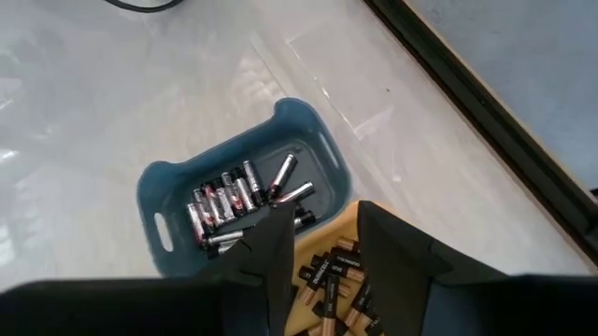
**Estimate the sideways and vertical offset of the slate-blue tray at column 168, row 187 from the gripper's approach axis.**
125 mm to the left; 54 mm down

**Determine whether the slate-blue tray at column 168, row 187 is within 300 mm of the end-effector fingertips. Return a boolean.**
true

